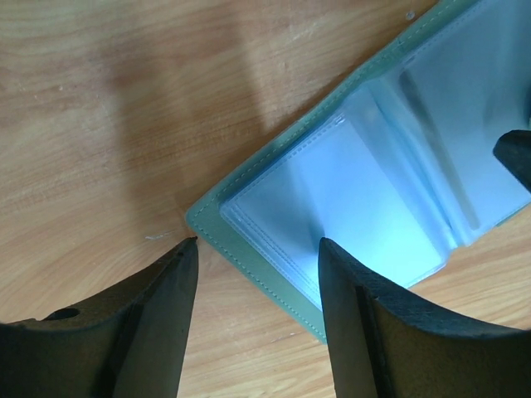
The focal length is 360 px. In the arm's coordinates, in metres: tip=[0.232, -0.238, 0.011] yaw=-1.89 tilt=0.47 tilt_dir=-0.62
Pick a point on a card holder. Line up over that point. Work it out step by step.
Card holder: at (379, 177)
Where the gripper would land: (256, 244)
Gap right in the image ≈ 0.048 m
Gap up in the image ≈ 0.029 m
Image right, in the arm's axes = (cos(yaw), sin(yaw)) = (cos(-1.89), sin(-1.89)) = (-0.314, -0.949)
Image up, in the arm's axes = (-sin(yaw), cos(yaw)) = (0.949, -0.314)
Move = gap right × image right + gap up × image up = 0.048 × (-0.314, -0.949) + 0.029 × (0.949, -0.314) = (0.012, -0.055) m
New position = tip + move = (0.232, -0.238) + (0.012, -0.055) = (0.244, -0.293) m
Length of the move = √(0.012² + (-0.055)²) = 0.056 m
Lined up to begin with (within 0.02 m)? 0.056 ≥ 0.02, so no
